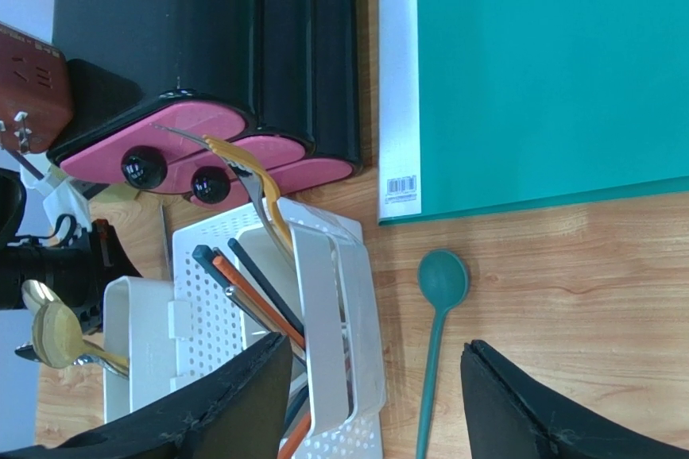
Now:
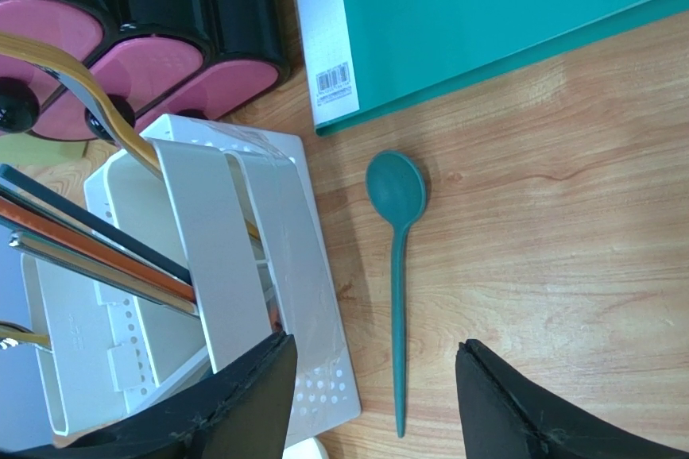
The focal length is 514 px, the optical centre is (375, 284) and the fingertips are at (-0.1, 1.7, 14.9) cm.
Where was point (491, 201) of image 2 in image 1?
[520, 300]
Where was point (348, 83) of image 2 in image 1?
[414, 191]
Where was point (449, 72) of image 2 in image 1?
[499, 200]
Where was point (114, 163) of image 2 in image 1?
[248, 231]
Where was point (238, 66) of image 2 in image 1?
[324, 162]
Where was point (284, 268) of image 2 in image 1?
[356, 331]
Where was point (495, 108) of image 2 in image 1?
[531, 232]
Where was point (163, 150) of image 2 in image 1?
[295, 231]
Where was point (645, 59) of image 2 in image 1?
[646, 219]
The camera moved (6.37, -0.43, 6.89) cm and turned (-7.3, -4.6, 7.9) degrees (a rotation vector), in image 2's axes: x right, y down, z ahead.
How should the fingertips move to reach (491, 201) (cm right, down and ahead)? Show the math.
Match in image 1: (520, 300)
Lens distortion: small
With the camera's turn undone = (520, 300) rotated by (7.3, 4.6, -7.9) degrees = (563, 210)
Disparity in x = 563 - 491 = 72 px
Pixels from centre = 563 - 375 = 188 px
Depth = (focal length * move right - pixels from centre * move ahead) / disparity = (514 * 6.37 - 188 * 6.89) / 72 = (3274.18 - 1295.32) / 72 = 1978.86 / 72 = 27.5 cm
Right of the camera = (x - centre x) * depth / focal length = (491 - 375) * 27.5 / 514 = 6.2 cm
Down from the camera = (y - centre y) * depth / focal length = (201 - 284) * 27.5 / 514 = -4.4 cm
From the fingertips = (right, down, depth) - fingertips = (6.2, -4.4, 27.5) - (-0.1, 1.7, 14.9) = (6.3, -6.1, 12.6) cm
Would closing now pinch that exact spot? no
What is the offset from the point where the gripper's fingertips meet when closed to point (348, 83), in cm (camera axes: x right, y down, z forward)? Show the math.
Match in image 1: (414, 191)
Lens distortion: small
With the camera's turn undone = (414, 191) rotated by (7.3, 4.6, -7.9) degrees = (439, 113)
Disparity in x = 439 - 348 = 91 px
Pixels from centre = 439 - 375 = 64 px
Depth = (focal length * move right - pixels from centre * move ahead) / disparity = (514 * 6.37 - 64 * 6.89) / 91 = (3274.18 - 440.96) / 91 = 2833.22 / 91 = 31.1 cm
Right of the camera = (x - centre x) * depth / focal length = (348 - 375) * 31.1 / 514 = -1.6 cm
Down from the camera = (y - centre y) * depth / focal length = (83 - 284) * 31.1 / 514 = -12.2 cm
From the fingertips = (right, down, depth) - fingertips = (-1.6, -12.2, 31.1) - (-0.1, 1.7, 14.9) = (-1.5, -13.9, 16.2) cm
Would closing now pinch that exact spot? no
